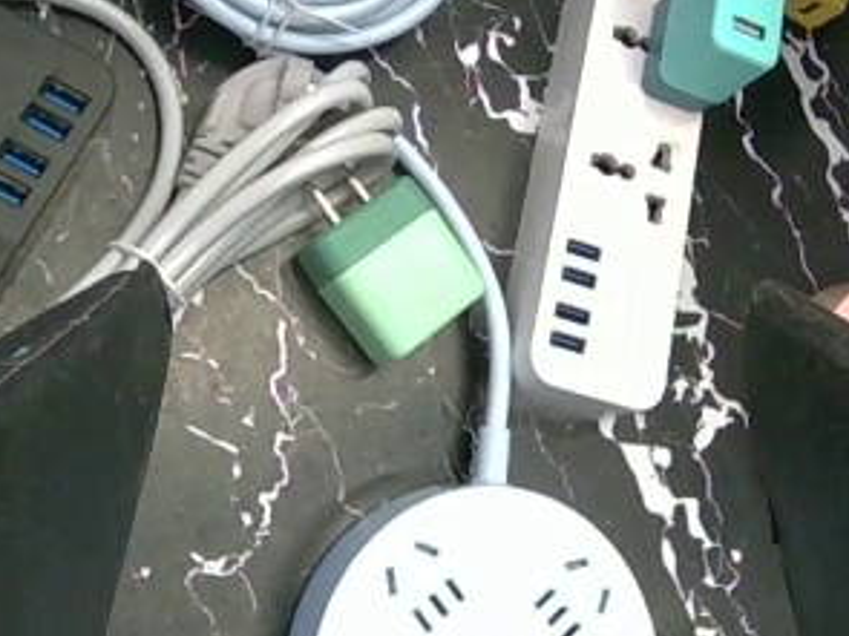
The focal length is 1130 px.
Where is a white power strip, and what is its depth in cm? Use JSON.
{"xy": [605, 182], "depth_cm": 37.8}
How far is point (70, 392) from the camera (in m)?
0.114
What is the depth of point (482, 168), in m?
0.397
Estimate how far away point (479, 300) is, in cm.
37.9
